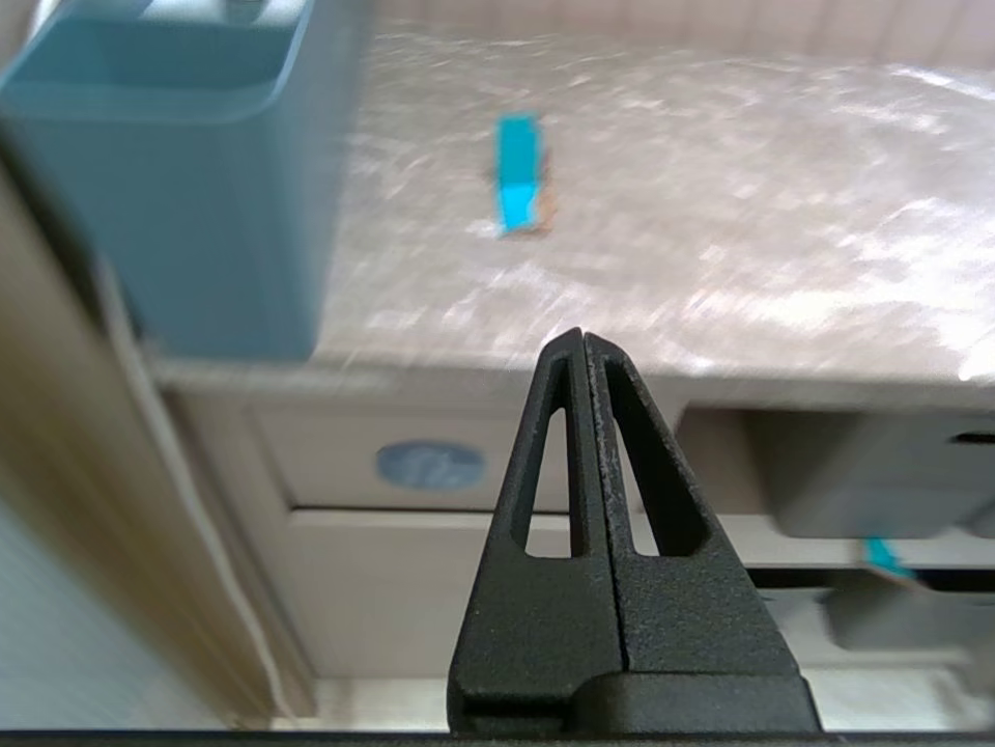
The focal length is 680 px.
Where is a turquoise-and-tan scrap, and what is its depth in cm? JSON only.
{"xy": [518, 188], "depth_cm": 57.5}
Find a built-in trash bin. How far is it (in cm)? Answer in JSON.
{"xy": [432, 465], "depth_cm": 64.1}
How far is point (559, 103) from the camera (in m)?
0.683
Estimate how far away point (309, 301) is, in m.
0.415
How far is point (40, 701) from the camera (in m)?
0.513
